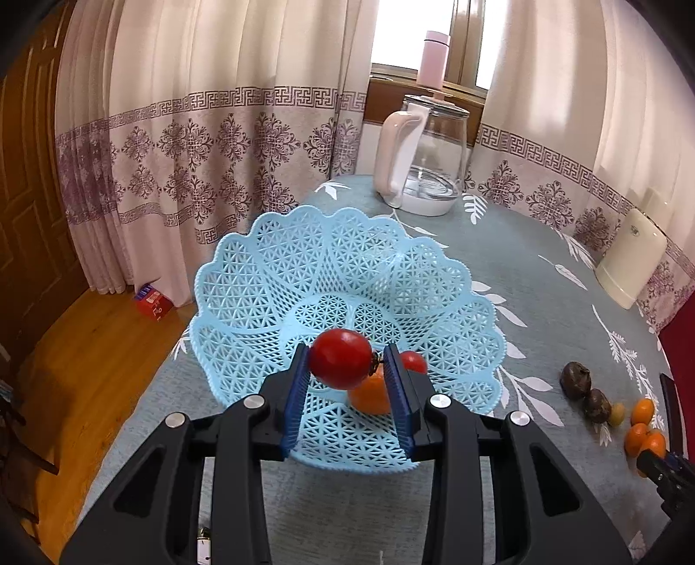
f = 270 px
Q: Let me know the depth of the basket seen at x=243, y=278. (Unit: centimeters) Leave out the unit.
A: 18.9
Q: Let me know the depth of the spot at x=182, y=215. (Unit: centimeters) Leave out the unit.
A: 80.0
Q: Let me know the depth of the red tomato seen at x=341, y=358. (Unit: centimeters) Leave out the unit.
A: 10.9
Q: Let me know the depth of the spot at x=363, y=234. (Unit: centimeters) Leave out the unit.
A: 25.0
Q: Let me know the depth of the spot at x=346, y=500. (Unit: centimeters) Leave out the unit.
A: 11.9
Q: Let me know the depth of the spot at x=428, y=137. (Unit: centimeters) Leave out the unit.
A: 35.0
